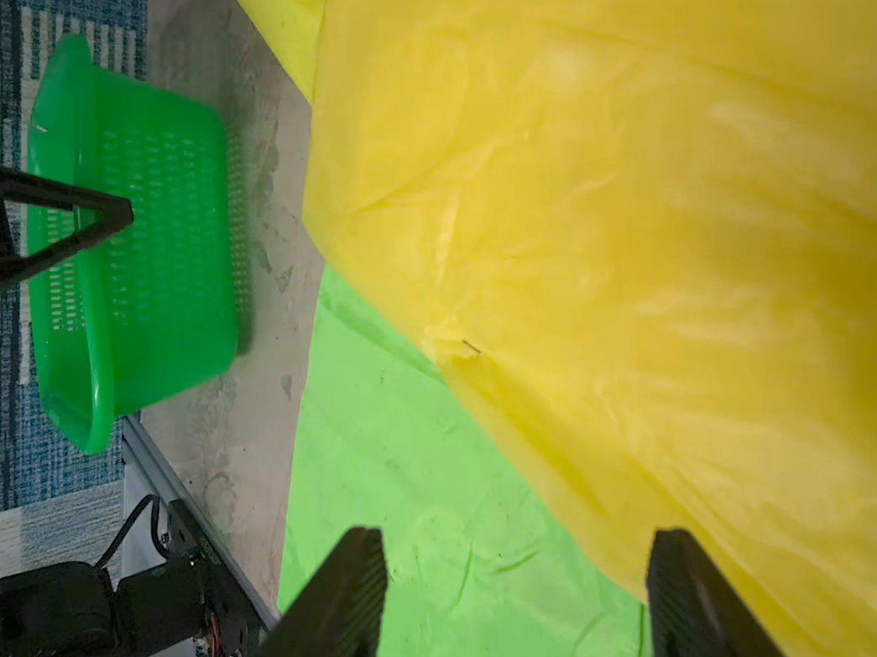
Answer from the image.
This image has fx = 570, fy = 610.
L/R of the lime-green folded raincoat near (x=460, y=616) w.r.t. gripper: left
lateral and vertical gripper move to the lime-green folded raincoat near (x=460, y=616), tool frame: left by 1 inch, then down by 6 inches
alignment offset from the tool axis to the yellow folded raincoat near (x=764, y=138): right by 2 inches, then up by 2 inches
